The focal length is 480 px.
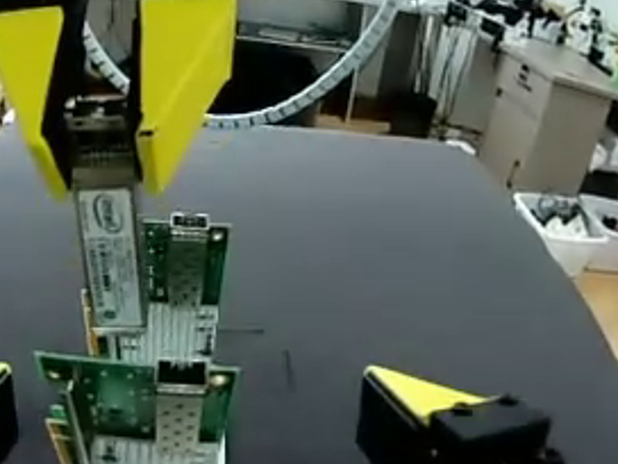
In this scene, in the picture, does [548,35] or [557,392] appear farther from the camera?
[548,35]

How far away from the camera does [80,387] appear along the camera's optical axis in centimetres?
13.8

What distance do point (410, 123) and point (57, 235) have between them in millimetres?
2353

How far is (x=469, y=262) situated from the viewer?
1.586ft

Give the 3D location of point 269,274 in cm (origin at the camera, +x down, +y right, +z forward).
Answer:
(3.6, -3.4, 41.0)

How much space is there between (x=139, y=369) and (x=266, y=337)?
21.8cm

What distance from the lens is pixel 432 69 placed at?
2.605m

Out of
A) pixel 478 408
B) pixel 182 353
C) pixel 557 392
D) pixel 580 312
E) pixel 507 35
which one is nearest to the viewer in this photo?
pixel 478 408

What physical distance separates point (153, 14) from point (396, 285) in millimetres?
354

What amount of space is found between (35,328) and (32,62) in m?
0.259

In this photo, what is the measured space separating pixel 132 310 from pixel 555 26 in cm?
311.4

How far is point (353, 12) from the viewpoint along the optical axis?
2528mm

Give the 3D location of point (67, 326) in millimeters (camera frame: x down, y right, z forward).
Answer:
(72, -173, 313)

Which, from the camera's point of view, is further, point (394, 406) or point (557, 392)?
point (557, 392)

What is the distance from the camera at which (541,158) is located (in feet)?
6.070

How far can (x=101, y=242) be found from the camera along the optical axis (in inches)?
4.84

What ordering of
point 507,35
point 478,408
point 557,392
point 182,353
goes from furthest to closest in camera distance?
point 507,35 → point 557,392 → point 182,353 → point 478,408

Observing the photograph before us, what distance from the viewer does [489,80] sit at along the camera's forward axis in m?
2.329

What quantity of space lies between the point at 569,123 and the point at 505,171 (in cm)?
36.9

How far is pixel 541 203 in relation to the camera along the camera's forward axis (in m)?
1.884

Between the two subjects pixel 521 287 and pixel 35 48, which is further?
pixel 521 287

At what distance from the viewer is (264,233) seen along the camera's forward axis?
0.457 meters

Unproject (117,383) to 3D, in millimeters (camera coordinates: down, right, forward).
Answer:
(50, -60, 141)
